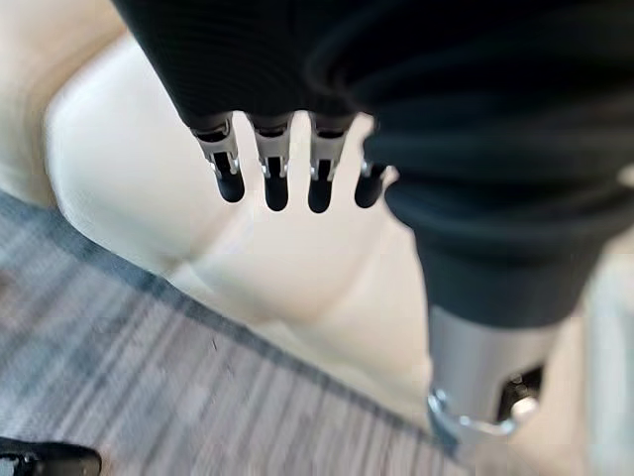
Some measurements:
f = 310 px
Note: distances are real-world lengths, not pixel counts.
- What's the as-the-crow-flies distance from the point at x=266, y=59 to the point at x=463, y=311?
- 0.068 meters
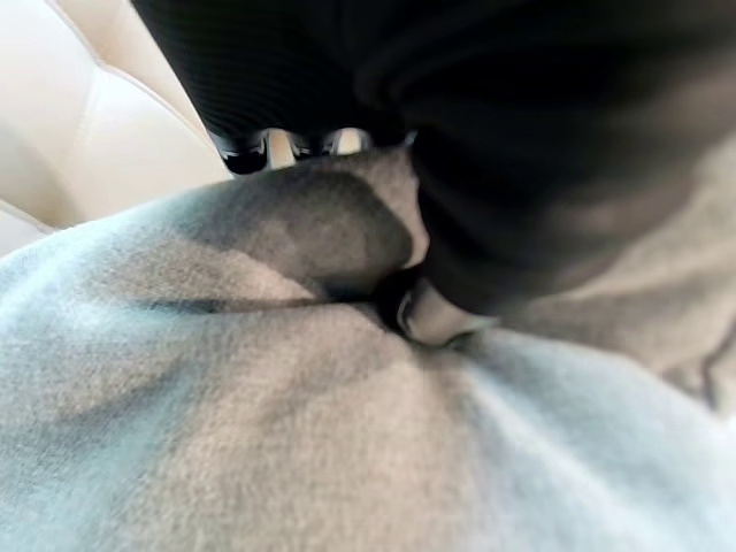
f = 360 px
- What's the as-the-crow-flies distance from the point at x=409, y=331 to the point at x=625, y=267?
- 0.062 meters
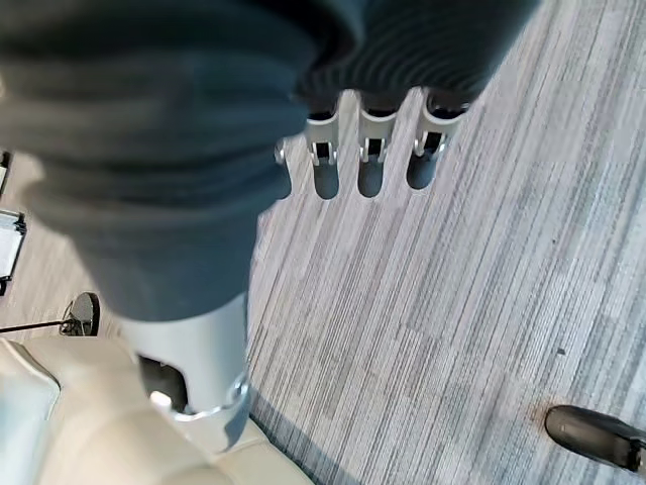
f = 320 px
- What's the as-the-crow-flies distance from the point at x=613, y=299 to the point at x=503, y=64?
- 0.509 meters
